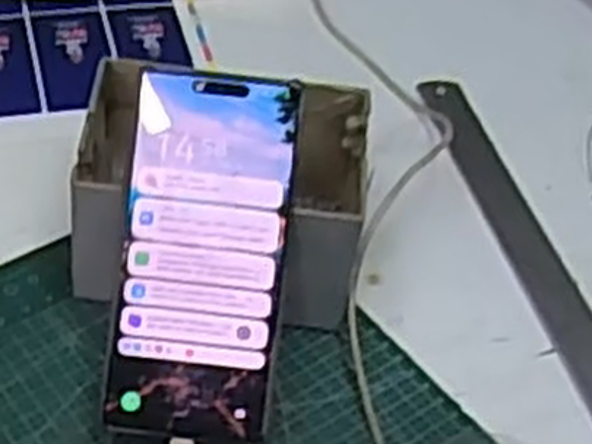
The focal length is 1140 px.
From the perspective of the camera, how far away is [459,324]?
1.969 feet

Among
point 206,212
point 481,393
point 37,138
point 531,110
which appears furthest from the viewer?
point 531,110

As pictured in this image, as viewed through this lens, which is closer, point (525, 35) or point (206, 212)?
point (206, 212)

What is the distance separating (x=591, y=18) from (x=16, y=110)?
0.403m

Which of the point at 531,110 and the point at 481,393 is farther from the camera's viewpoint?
the point at 531,110

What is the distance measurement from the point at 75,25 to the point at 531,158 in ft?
0.992

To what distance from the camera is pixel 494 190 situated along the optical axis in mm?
674

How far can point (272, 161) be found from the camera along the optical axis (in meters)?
0.512

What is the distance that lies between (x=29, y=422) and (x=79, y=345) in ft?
0.162

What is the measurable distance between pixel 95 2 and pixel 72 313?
28.0 cm

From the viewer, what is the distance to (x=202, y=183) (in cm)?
51.1

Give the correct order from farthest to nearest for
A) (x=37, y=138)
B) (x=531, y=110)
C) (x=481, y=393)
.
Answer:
(x=531, y=110), (x=37, y=138), (x=481, y=393)

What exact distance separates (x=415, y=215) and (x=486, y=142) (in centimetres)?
8.6

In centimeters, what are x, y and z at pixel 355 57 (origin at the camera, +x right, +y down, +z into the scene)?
(3.8, -10.7, 75.4)

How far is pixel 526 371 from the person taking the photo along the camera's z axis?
584 mm

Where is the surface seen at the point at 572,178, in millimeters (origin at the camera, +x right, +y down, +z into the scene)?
(162, -25, 693)

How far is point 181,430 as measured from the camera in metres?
0.501

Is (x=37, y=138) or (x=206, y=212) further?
(x=37, y=138)

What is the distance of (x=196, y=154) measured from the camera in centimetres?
51.3

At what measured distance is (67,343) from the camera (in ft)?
1.797

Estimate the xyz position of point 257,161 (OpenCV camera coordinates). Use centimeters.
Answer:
(-1.7, -2.7, 51.2)

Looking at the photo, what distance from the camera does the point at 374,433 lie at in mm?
538

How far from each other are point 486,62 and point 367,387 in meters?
0.296
